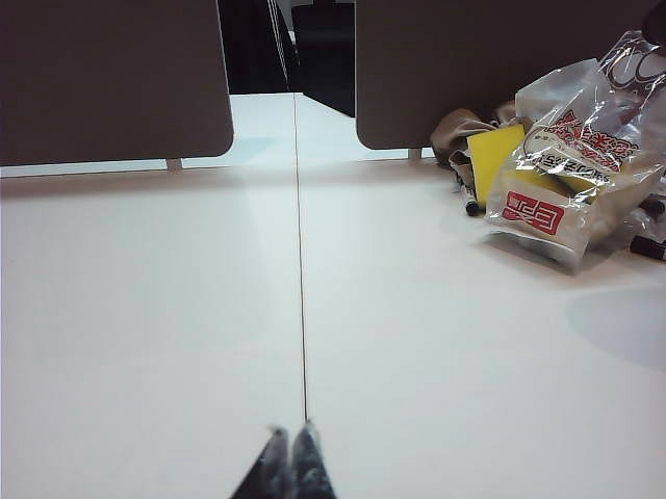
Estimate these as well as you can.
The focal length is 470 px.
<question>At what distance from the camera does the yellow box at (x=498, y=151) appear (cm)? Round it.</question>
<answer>60 centimeters</answer>
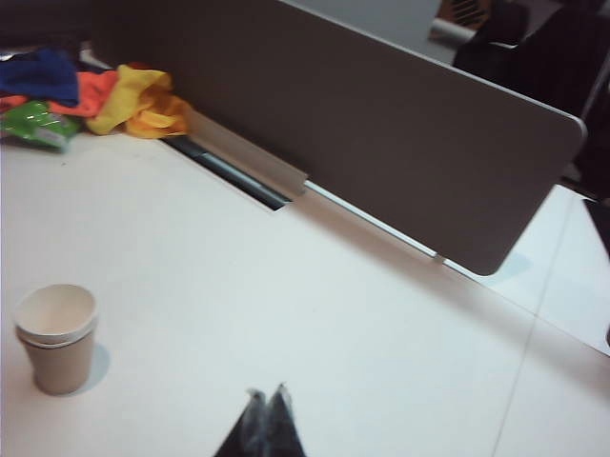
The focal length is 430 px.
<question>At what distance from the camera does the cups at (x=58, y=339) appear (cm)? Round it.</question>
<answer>43 centimeters</answer>
